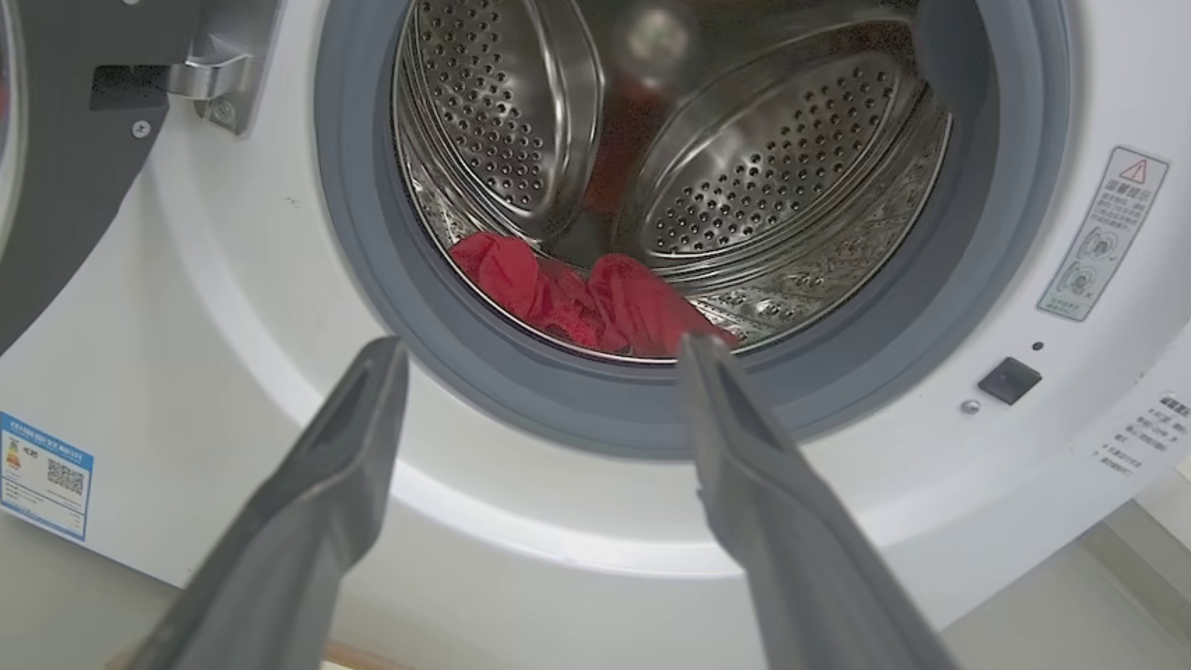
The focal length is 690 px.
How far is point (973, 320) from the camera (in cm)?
33.6
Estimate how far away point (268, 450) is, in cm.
42.4
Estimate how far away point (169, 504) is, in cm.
46.9
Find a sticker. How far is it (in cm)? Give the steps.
Position in the image: (1135, 175)
Opposite edges: (1065, 317), (1143, 155)
Apparent size = √((1143 − 1065)² + (317 − 155)²) = 180 px
Real size ≈ 8.0 cm
Depth = focal length × real size / apparent size = 690 × 8.0 / 180 = 30.7 cm
